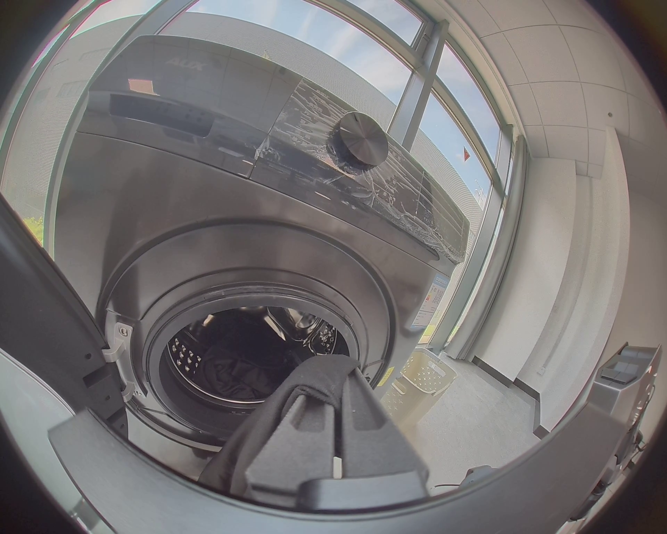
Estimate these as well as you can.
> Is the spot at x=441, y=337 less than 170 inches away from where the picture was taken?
Yes.
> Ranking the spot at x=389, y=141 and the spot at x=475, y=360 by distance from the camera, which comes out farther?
The spot at x=475, y=360.
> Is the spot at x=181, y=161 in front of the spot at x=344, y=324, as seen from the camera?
Yes.
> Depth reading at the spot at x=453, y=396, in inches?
39.7 inches.
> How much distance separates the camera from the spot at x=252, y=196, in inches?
5.6 inches.
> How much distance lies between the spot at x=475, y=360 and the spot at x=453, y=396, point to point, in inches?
41.2 inches.
